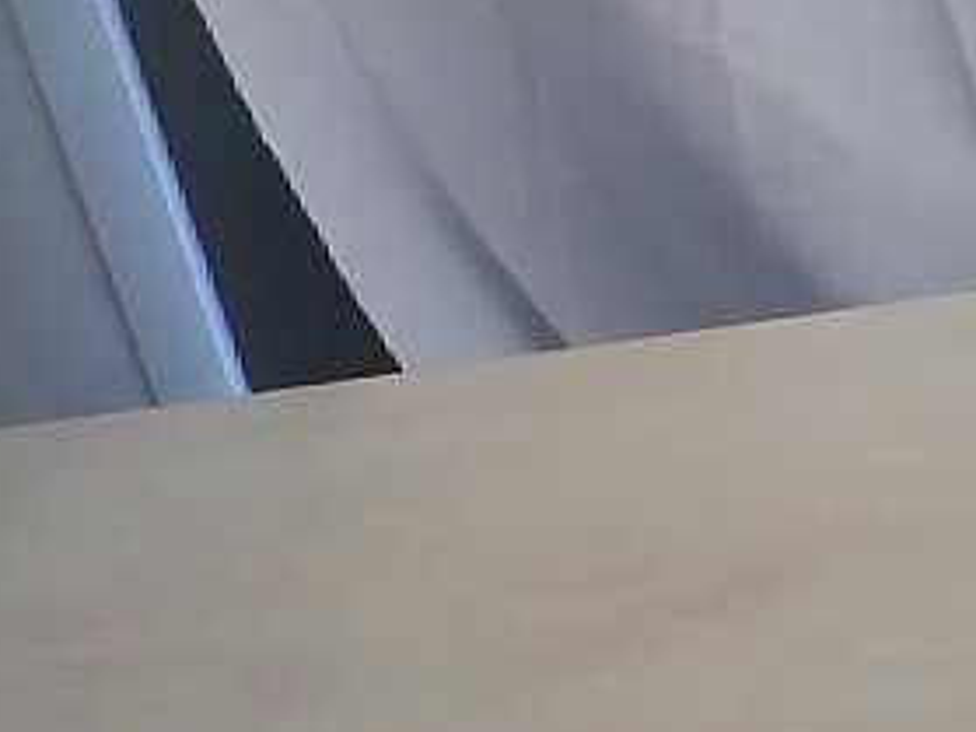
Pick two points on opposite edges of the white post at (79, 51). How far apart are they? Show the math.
Physical size ≈ 5.8 cm
Edge pixels: (29, 69), (128, 34)
Size in pixels = √((128 - 29)² + (69 - 34)²) = 105 px
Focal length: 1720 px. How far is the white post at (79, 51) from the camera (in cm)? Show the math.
Depth = focal length · physical size / size in pixels = 1720 · 5.8 / 105 = 95.0 cm
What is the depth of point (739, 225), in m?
0.83
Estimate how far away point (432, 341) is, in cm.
84.3
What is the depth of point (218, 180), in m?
0.94
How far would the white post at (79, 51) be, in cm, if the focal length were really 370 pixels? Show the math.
Depth = focal length · physical size / size in pixels = 370 · 5.8 / 105 = 20.4 cm
